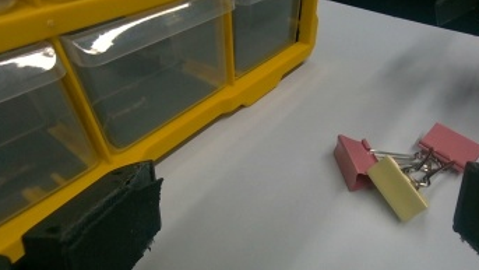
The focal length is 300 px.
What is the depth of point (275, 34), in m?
0.305
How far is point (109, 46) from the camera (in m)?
0.151
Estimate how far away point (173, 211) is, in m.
0.202
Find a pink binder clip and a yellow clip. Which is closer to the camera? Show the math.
Pink binder clip: pixel (356, 158), depth: about 22.3 cm
Yellow clip: pixel (408, 202), depth: about 19.6 cm
Compare the depths: 19.6 < 22.3
Answer: yellow clip
